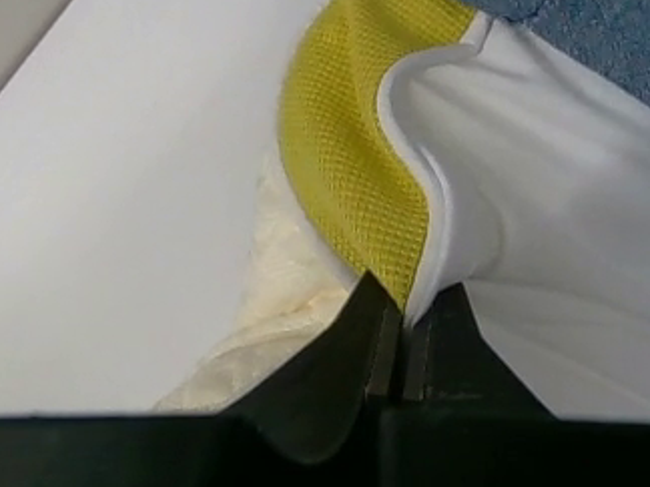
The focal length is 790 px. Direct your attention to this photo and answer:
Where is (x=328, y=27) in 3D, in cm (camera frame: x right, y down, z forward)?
(0.1, -4.1, 14.6)

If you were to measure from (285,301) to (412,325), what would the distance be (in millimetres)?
48

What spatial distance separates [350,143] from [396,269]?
0.081 ft

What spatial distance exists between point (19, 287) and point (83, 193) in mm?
84

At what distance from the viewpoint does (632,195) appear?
0.135 m

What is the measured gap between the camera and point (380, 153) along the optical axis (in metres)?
0.129

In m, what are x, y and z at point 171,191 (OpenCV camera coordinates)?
(-0.096, -0.034, 0.518)

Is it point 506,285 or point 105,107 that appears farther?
point 105,107

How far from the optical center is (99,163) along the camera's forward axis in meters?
0.543

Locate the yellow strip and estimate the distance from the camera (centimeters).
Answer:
[344,135], 13.3 centimeters

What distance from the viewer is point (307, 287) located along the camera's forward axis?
14.8 centimetres

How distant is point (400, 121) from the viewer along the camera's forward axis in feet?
0.416

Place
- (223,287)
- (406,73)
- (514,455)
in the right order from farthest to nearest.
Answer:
(223,287) > (406,73) > (514,455)

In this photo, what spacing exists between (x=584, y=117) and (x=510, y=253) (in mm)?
28

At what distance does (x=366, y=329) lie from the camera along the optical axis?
0.106 metres

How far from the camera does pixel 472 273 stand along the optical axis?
13.1 centimetres

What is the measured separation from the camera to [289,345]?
141 millimetres

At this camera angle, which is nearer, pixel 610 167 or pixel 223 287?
pixel 610 167
